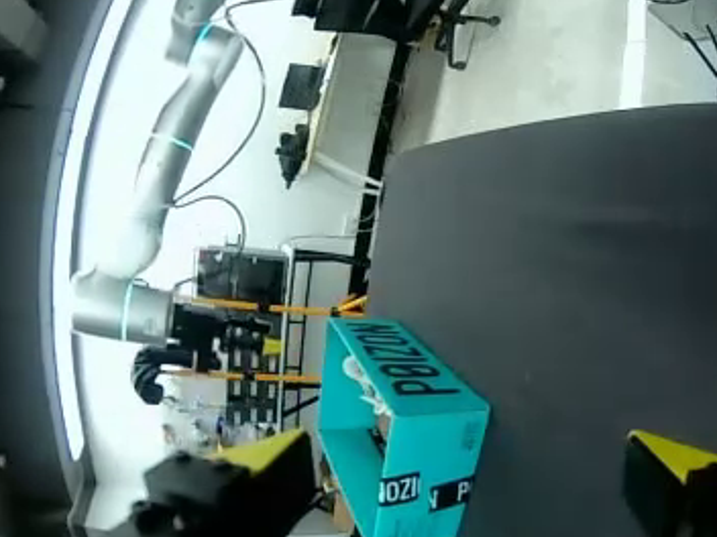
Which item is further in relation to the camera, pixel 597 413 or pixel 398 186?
pixel 398 186

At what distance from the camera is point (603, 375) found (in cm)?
39.4

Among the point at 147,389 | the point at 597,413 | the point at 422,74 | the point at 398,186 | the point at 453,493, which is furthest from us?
the point at 422,74

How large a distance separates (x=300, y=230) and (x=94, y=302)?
2.764 meters

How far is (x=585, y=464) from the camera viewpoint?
1.301ft

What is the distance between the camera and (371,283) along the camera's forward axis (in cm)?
114.4

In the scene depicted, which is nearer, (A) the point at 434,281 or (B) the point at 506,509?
(B) the point at 506,509

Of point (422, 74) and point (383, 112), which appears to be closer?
point (422, 74)

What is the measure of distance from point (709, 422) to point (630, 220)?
226mm

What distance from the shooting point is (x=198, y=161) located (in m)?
3.027

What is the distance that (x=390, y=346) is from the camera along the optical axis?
2.563 ft

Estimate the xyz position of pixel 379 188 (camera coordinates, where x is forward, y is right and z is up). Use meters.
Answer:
(3.451, 0.162, 0.652)

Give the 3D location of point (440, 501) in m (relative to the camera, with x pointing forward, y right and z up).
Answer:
(0.592, 0.113, -0.364)

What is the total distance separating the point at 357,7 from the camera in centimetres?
224.0

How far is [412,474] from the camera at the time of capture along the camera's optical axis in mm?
563

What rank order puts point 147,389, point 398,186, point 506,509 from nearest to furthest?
point 506,509
point 398,186
point 147,389

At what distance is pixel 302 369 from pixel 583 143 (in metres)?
3.252

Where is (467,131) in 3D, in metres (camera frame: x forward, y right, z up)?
(2.278, 0.586, 0.782)

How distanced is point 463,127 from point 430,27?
1.193m

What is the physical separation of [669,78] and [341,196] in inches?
102.69

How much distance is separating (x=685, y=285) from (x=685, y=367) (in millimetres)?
78

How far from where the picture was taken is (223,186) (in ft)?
10.173

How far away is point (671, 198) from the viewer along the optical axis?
0.333 m
